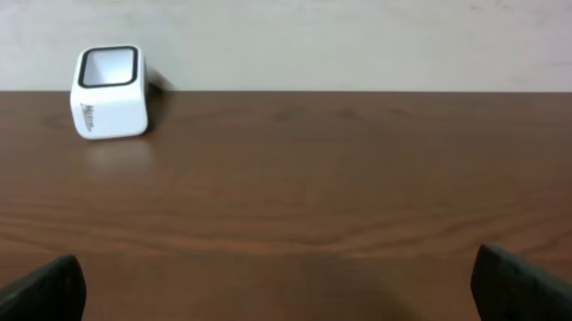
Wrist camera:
Figure out whether the spot at pixel (93, 100) or the spot at pixel (156, 71) is nearer the camera.

The spot at pixel (93, 100).

how far away is the spot at pixel (136, 118) from the camera in this shot
Measure in inches. Say it as you would aloud.

Eighteen inches.

which of the spot at pixel (132, 161) and the spot at pixel (131, 290) does the camera see from farther away

The spot at pixel (132, 161).

Estimate the real-world distance between the spot at pixel (136, 118) and the spot at pixel (132, 161). Measure in inches. Say it as you would aloud.

Two inches.

Is the spot at pixel (236, 131) nearer than 34 inches to the camera or not? Answer yes or no.

Yes.

